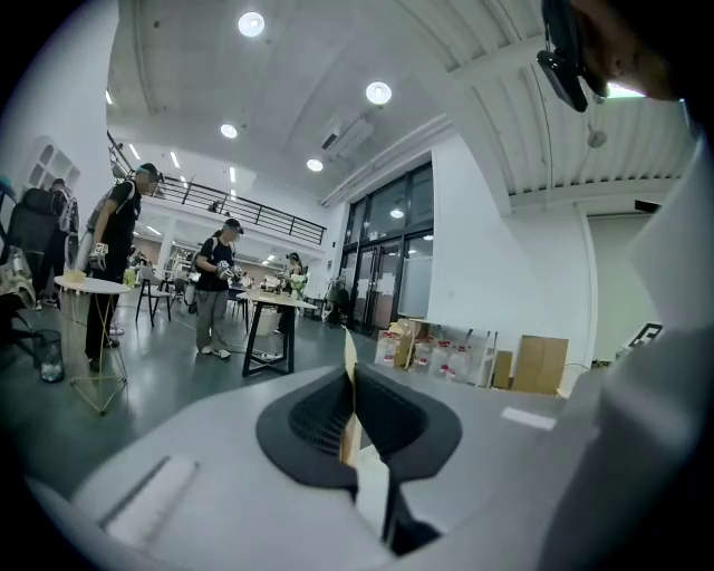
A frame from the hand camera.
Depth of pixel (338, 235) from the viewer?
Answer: 239.1in
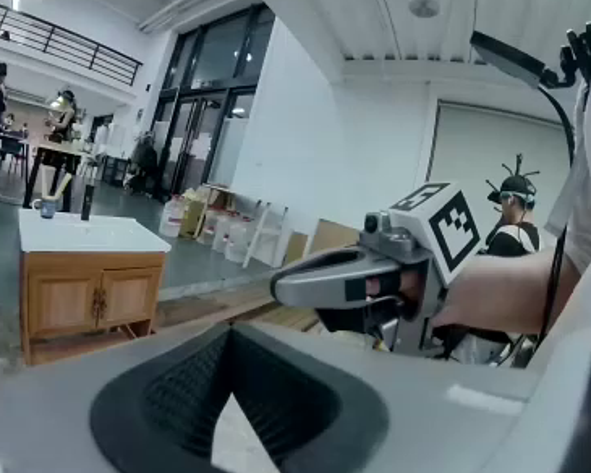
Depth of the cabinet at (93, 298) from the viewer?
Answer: 29.8in
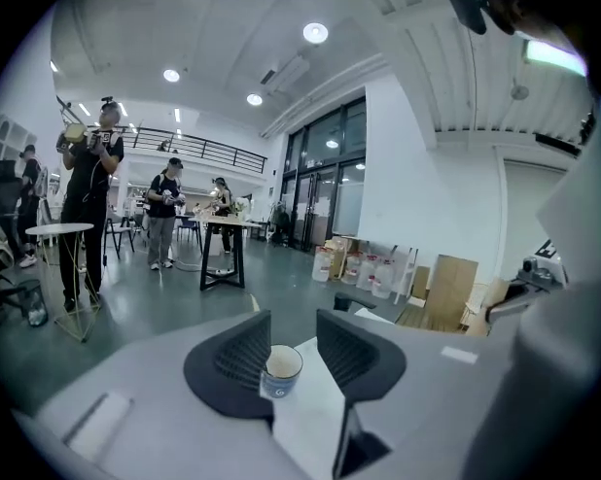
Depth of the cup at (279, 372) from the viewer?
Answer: 7.4in
